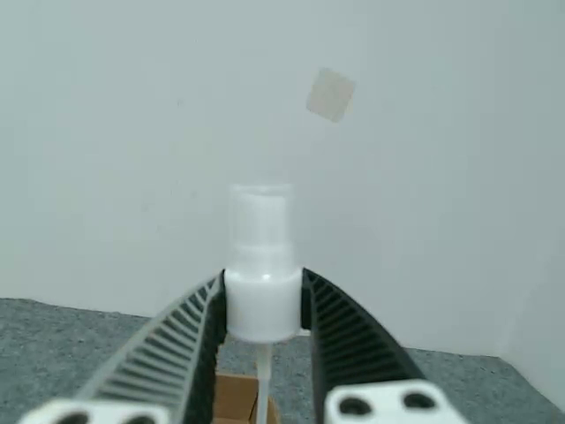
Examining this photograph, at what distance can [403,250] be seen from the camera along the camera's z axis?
0.64 m

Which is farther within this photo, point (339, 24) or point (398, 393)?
point (339, 24)

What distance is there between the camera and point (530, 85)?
57.3cm

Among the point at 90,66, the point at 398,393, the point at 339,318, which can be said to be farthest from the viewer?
the point at 90,66

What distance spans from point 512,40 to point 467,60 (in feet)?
0.23

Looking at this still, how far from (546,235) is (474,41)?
1.195 ft

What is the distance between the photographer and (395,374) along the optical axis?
0.08m

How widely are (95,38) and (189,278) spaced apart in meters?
0.33

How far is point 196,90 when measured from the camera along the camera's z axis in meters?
0.49

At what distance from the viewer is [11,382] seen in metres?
0.40

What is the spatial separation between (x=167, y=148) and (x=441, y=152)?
0.39 metres

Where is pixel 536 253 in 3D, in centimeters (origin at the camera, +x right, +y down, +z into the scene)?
(44.5, 6.5, 69.6)

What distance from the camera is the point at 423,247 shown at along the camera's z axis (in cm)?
64.7

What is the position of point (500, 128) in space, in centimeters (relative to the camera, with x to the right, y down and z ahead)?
(32.5, -12.9, 59.1)

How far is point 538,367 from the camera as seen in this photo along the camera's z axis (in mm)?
681

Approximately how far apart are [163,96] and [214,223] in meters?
0.18

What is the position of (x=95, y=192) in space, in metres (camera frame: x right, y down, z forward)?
(-0.235, -0.030, 0.505)

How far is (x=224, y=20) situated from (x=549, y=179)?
554mm

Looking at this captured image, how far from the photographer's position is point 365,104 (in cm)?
54.4

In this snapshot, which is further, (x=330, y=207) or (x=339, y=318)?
(x=330, y=207)

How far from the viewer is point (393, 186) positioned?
0.60 metres

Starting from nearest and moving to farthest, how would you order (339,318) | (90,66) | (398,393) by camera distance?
(398,393), (339,318), (90,66)

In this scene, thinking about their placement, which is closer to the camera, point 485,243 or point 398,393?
point 398,393
